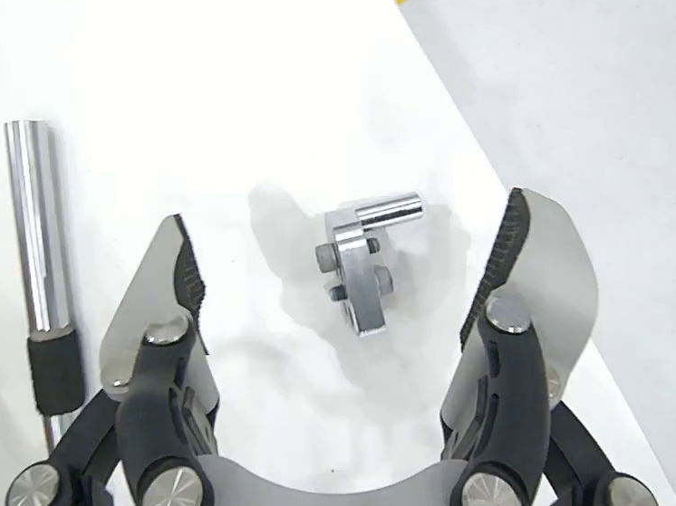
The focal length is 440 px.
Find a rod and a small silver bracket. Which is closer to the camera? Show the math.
Rod: pixel (32, 231), depth ≈ 17.2 cm
Small silver bracket: pixel (358, 269), depth ≈ 14.1 cm
Depths: 14.1 < 17.2
Closer to the camera: small silver bracket
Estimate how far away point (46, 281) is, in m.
0.17
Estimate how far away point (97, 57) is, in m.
0.18
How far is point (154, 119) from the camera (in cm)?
17.5
